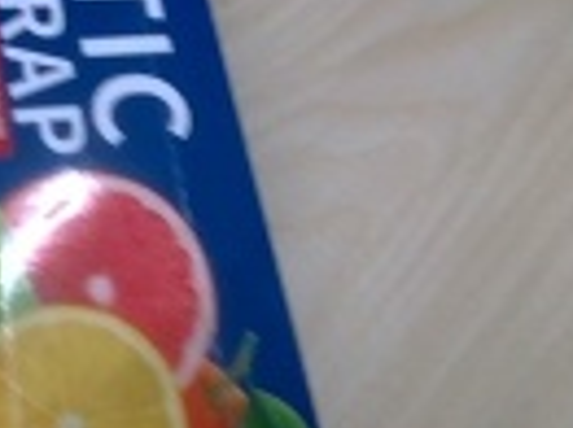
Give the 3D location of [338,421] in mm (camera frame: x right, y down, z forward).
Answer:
(9, 40, 186)

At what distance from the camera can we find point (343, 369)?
7.50 inches

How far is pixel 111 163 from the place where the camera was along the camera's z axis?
0.14 metres

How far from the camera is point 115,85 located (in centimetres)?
14.0

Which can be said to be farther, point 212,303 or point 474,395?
point 474,395

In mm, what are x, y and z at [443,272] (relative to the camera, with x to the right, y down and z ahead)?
(31, 12, 207)

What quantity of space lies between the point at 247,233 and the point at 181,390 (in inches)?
1.00

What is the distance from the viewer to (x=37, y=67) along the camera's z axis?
137mm

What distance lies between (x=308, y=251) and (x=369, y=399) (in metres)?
0.03

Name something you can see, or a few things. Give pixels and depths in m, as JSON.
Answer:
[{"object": "box", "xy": [107, 355], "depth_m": 0.125}]

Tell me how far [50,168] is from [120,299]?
2.1 cm

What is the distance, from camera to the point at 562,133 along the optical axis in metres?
0.23

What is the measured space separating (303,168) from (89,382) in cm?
9.5

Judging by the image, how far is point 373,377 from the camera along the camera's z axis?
192 mm

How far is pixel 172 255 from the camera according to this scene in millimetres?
133

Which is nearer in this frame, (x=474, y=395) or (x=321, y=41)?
(x=474, y=395)

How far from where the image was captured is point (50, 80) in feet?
0.45

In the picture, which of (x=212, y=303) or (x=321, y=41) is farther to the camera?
(x=321, y=41)
